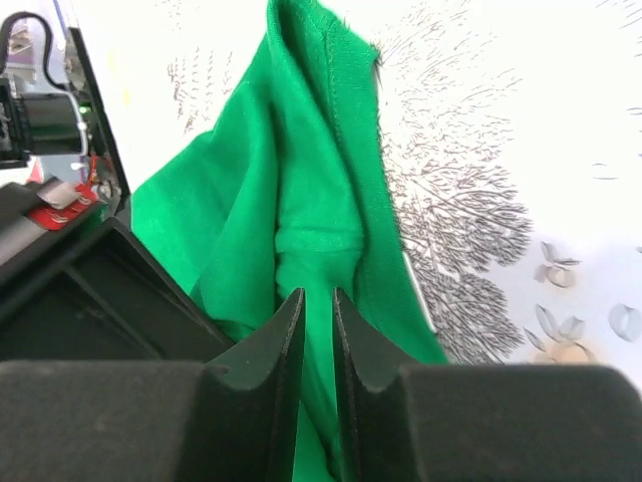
* **range to the spot at (260,78):** 17.6 cm
* **depth to the spot at (156,59):** 27.6 cm
* **farther of the spot at (236,166) and the spot at (444,390):** the spot at (236,166)
* **the spot at (235,314) depth:** 17.0 cm
* **camera-to-spot at (294,313) distance:** 11.5 cm
